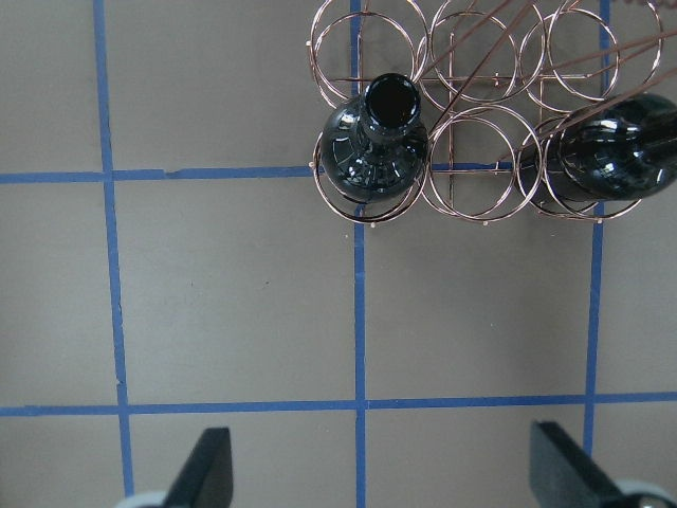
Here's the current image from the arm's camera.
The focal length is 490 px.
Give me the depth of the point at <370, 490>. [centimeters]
51.6
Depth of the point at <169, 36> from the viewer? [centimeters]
46.1
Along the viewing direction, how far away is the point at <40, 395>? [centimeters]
50.1
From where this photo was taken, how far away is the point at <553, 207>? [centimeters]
47.4
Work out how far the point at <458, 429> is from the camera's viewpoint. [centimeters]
50.9
